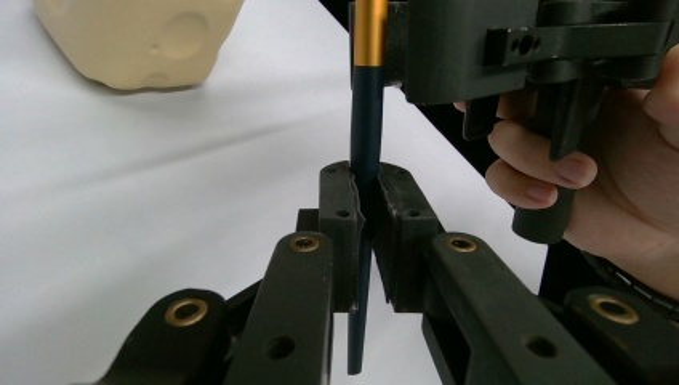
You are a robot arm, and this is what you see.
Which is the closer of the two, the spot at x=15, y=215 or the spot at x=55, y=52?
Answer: spot at x=15, y=215
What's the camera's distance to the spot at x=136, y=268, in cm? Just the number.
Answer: 15.1
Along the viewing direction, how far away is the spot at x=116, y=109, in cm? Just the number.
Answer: 19.2
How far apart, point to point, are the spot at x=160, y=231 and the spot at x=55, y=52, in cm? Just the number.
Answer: 12.2
